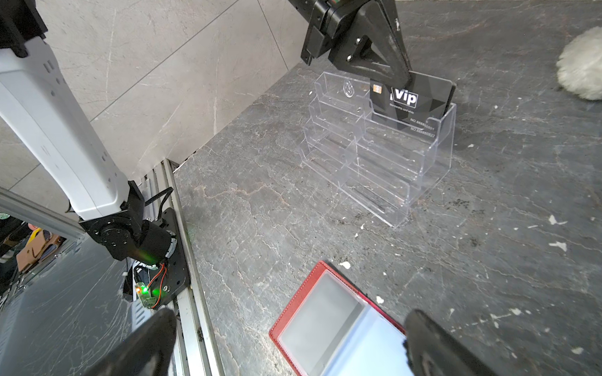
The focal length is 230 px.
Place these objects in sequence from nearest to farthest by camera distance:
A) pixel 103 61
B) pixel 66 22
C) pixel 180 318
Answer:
pixel 180 318 → pixel 66 22 → pixel 103 61

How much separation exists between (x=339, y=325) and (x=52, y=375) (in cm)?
51.1

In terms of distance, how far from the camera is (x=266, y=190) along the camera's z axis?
41.9cm

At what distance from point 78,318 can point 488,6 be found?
948 millimetres

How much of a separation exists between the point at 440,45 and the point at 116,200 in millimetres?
589

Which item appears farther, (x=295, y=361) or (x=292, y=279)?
(x=292, y=279)

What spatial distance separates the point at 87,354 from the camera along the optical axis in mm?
376

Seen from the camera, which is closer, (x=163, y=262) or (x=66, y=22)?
(x=163, y=262)

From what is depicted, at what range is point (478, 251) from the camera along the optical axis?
24.7 centimetres

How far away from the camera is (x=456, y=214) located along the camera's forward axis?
274 millimetres

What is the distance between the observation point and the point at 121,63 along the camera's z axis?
51.3 centimetres

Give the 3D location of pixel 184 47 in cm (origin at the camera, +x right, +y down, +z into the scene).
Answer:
(-28.6, -32.2, 55.9)

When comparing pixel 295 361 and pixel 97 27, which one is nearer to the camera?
pixel 295 361

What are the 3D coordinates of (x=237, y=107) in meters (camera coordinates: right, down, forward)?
(-0.192, -0.228, 0.697)

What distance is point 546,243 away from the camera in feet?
0.754

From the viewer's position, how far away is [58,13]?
42.6cm

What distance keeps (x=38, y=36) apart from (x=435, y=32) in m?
0.596

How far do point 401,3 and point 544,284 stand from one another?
0.621 metres

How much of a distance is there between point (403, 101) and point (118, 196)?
0.387 meters

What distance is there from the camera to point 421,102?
0.252 m

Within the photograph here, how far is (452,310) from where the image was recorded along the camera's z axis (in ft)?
0.755

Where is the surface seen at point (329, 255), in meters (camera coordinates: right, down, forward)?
(0.036, 0.082, 0.307)

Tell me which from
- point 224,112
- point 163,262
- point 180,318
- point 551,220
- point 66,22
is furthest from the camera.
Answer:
point 224,112
